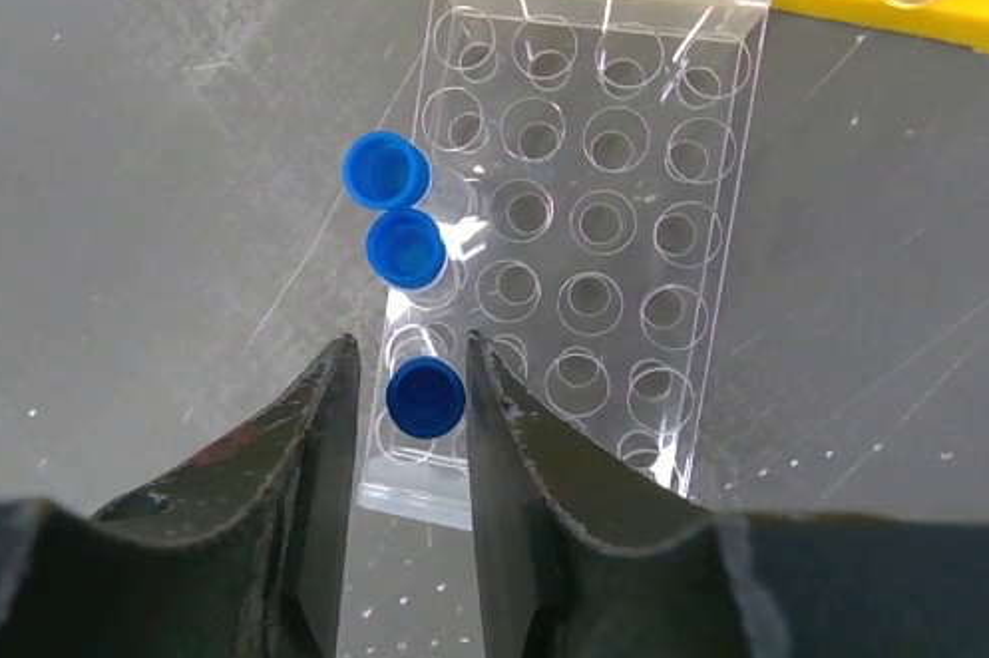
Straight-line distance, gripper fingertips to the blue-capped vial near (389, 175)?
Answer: Around 1.5 inches, I'd say.
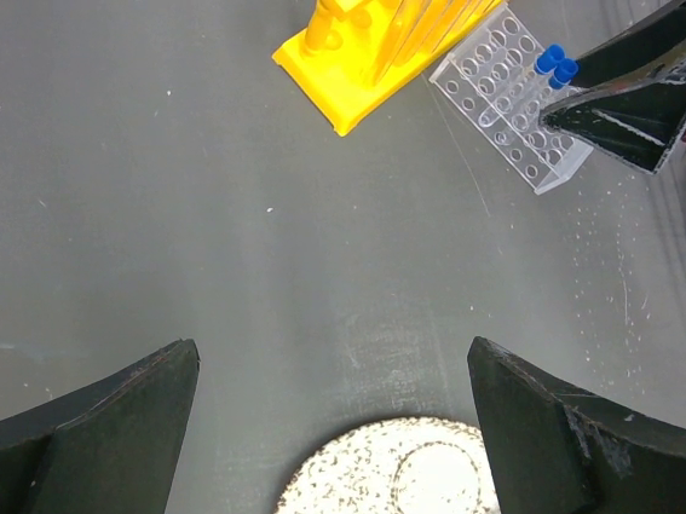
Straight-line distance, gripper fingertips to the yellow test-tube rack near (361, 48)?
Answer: Around 11.3 inches, I'd say.
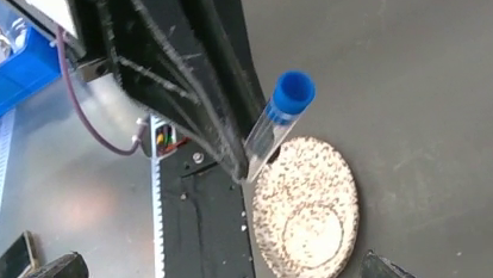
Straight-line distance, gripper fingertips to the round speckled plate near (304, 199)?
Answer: Around 13.6 inches, I'd say.
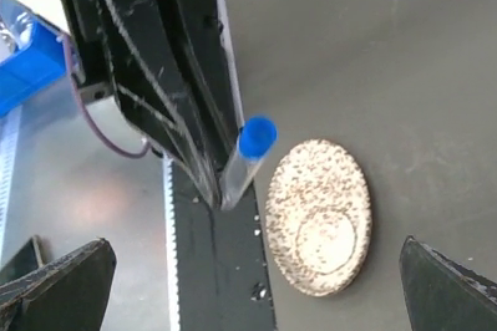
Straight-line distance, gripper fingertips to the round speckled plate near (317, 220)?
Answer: Around 13.7 inches, I'd say.
